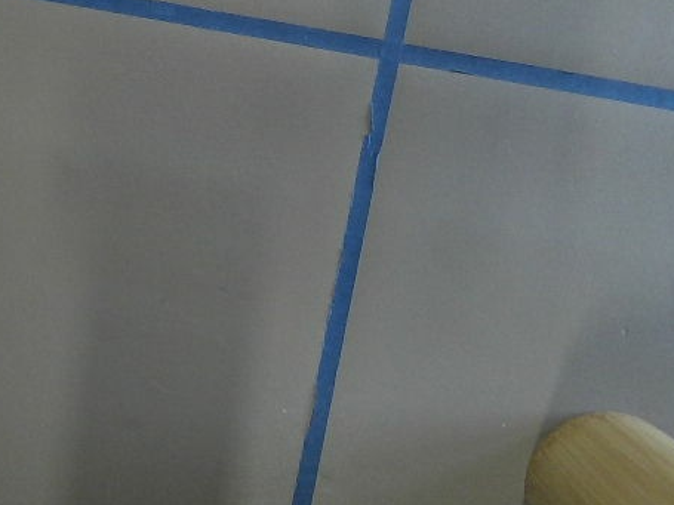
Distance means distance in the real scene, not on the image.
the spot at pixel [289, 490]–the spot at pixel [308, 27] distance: 24.4 centimeters
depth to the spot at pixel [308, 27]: 35.1 centimeters
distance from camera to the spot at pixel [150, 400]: 36.4 centimeters
